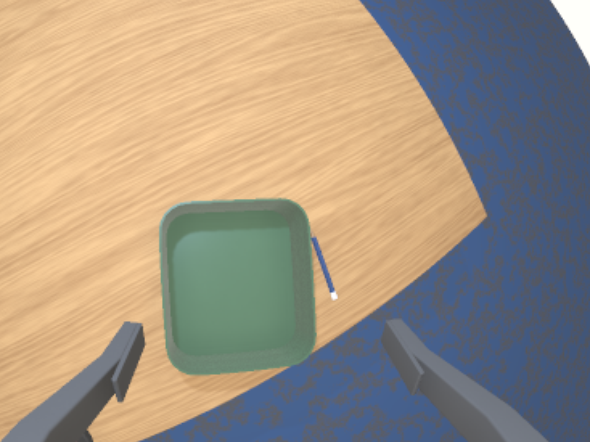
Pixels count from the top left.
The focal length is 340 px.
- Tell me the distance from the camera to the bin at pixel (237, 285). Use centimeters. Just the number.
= 48.5
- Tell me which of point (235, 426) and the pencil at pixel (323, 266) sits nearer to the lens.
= pencil at pixel (323, 266)
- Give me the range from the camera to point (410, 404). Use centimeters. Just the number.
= 137.4
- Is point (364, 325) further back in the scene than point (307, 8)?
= Yep
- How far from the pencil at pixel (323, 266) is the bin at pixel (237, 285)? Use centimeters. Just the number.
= 13.7
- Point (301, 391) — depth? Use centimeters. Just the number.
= 123.2
